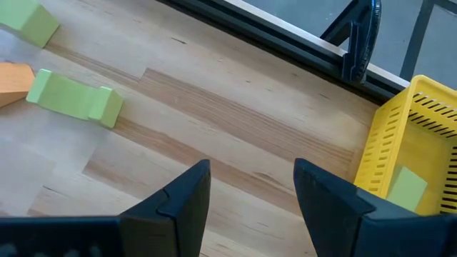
Seen from the camera, in which direction would pushing the orange block @ column 16, row 72 sideways first bring it nearer to the green block @ column 89, row 103: left or right?
[A] right [B] left
-> [A]
If the image were flipped only top to bottom, which side of the orange block @ column 16, row 72 would the green block @ column 89, row 103 be on, left or right?
[A] right [B] left
-> [A]
Which side of the image centre is crowded by the yellow tray @ column 411, row 141, left or right?
[A] right [B] left
-> [A]
